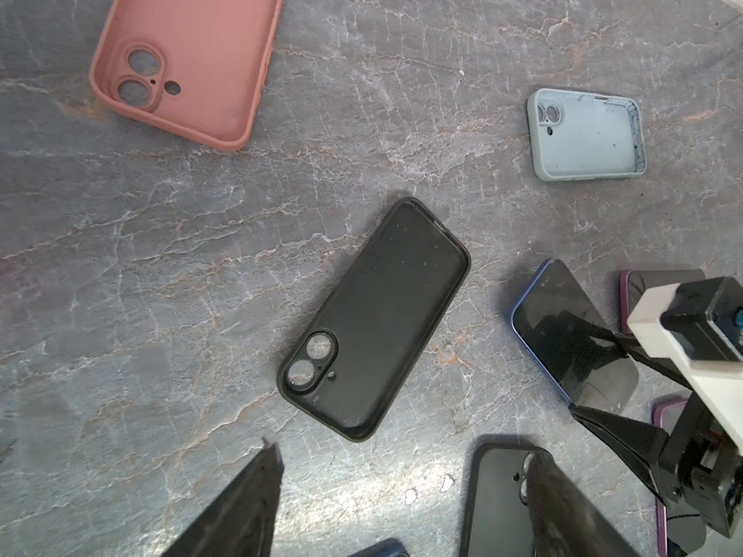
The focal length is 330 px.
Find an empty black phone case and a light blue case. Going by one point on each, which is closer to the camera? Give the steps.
Empty black phone case: at (376, 317), depth ≈ 22.9 cm
Light blue case: at (584, 135), depth ≈ 32.0 cm
Depths: 22.9 < 32.0
Answer: empty black phone case
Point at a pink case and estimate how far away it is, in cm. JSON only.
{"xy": [191, 60], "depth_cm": 19.1}
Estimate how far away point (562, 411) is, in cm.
29.5
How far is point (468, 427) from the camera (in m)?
0.255
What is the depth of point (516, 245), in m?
0.283
